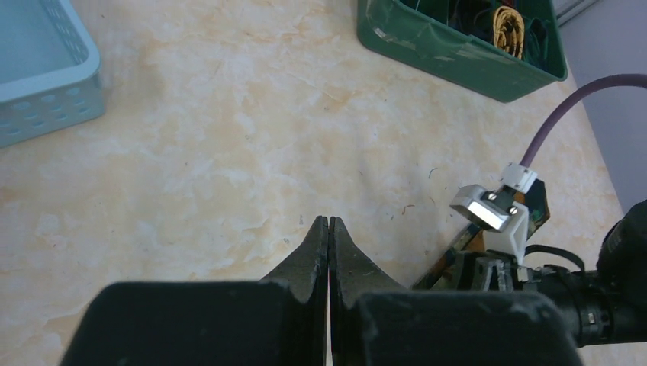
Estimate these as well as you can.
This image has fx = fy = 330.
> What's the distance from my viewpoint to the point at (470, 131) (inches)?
Estimated at 18.4 in.
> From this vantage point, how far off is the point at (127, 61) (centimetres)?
I'd say 30.1 cm.
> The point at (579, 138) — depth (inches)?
Somewhere near 23.0 in.
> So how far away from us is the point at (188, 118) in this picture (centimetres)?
I'd estimate 31.0 cm.
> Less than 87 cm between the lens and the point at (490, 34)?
Yes.
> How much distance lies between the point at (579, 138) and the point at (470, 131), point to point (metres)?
I get 0.275 m.
